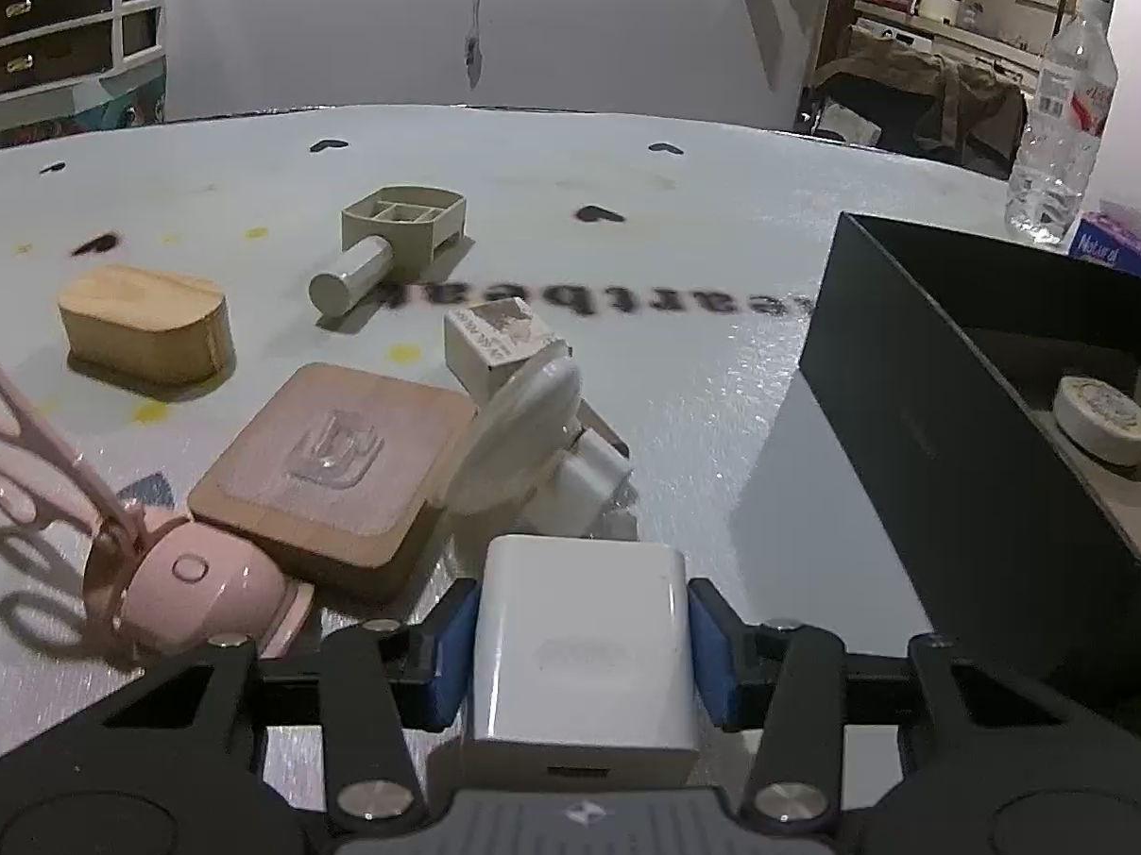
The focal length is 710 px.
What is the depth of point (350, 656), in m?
0.091
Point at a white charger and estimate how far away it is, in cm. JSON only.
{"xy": [582, 698], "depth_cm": 11.2}
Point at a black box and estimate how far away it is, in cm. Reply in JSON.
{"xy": [939, 344], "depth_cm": 18.0}
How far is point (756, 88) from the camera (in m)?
1.106
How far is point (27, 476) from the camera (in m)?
0.182
